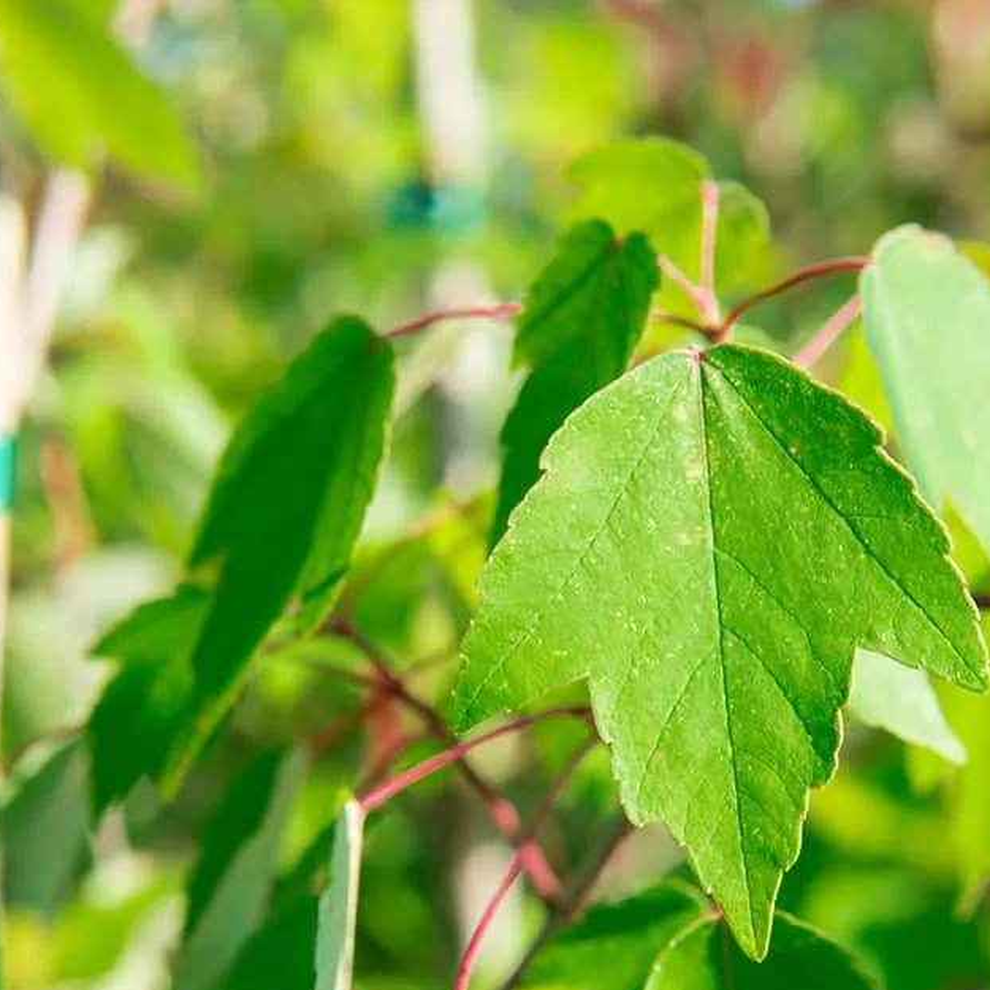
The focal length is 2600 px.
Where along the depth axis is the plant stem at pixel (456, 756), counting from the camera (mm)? about 378 mm
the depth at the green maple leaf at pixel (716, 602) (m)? about 0.335 m
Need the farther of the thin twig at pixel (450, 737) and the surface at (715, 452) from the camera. the thin twig at pixel (450, 737)
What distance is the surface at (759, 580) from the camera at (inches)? about 13.2 in
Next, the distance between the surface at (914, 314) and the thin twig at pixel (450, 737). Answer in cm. about 10.2 cm
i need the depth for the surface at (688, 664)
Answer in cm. about 33.2 cm
